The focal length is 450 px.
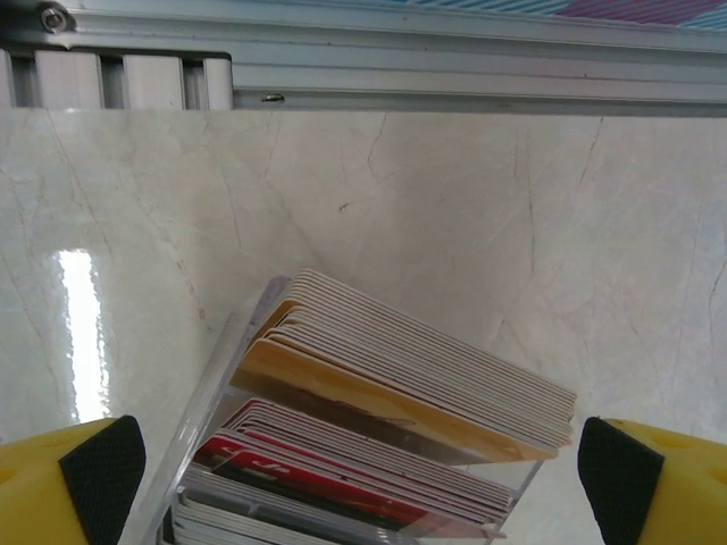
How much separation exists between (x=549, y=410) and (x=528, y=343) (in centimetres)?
9.1

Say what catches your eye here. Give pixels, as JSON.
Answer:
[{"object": "clear plastic rack", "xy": [210, 392]}]

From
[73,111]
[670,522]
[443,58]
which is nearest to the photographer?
[670,522]

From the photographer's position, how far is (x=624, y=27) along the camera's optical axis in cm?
22.3

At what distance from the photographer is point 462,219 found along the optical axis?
19.1cm

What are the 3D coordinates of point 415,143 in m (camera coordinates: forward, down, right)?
(0.183, -0.054, 0.024)

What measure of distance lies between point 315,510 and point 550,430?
74 millimetres

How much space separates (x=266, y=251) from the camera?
0.568ft

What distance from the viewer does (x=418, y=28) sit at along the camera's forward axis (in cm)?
20.1

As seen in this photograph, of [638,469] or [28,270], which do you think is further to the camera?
[28,270]

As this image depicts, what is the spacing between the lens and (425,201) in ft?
0.611

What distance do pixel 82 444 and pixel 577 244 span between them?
0.667ft

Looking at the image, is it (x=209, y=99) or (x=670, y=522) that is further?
(x=209, y=99)

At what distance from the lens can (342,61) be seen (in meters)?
0.192

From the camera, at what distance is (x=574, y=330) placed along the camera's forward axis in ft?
0.690

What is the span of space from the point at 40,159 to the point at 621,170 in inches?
9.53

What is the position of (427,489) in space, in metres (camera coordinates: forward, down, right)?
(0.126, 0.062, 0.020)

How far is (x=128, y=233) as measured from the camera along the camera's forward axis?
161mm
